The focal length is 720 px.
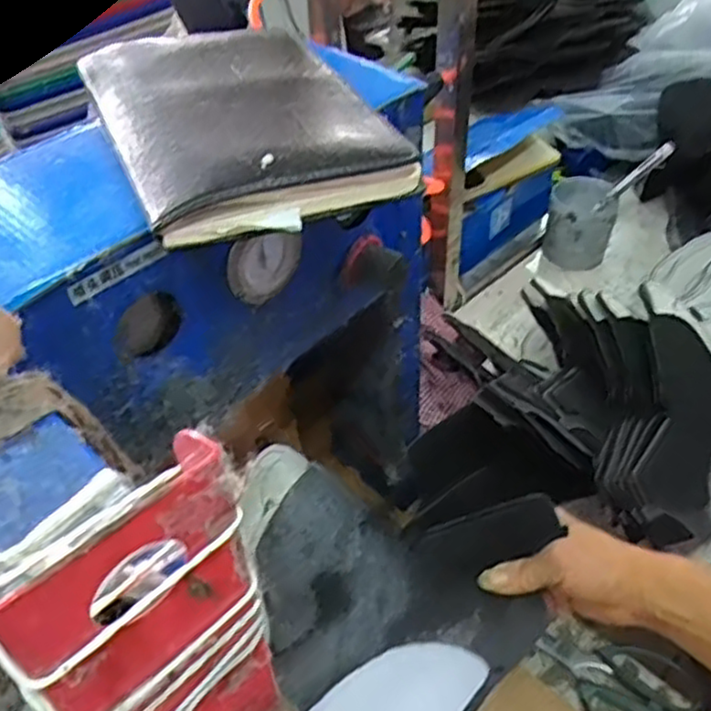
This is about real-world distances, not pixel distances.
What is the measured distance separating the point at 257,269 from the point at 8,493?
0.220m

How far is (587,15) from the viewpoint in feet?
3.553

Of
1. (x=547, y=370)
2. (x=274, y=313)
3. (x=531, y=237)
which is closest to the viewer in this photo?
(x=274, y=313)

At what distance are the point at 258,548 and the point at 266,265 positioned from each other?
19.1 cm

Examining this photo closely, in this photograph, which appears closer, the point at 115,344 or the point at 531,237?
the point at 115,344

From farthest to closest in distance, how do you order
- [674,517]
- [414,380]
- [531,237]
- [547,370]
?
[531,237], [547,370], [414,380], [674,517]

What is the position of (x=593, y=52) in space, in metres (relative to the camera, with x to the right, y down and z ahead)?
(0.359, -0.457, 1.092)

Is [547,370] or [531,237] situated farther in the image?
[531,237]

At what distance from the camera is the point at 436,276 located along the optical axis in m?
0.851

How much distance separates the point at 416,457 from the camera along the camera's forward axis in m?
0.604

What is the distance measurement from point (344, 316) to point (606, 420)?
0.243 metres

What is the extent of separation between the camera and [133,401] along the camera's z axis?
1.355 ft

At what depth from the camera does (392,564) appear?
482mm

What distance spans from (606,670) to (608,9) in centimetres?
92.0

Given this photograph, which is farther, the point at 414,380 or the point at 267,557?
the point at 414,380

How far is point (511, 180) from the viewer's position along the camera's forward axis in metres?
0.895

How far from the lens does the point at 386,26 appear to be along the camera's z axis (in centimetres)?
135.8

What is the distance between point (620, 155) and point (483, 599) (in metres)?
0.756

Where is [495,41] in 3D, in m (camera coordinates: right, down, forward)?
(0.220, -0.492, 1.134)

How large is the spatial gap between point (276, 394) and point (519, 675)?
1.067ft

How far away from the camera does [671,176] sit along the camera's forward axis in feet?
3.140

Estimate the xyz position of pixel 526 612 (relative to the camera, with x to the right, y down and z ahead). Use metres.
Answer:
(0.115, 0.172, 0.485)

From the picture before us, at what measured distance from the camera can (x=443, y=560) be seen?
1.589 feet
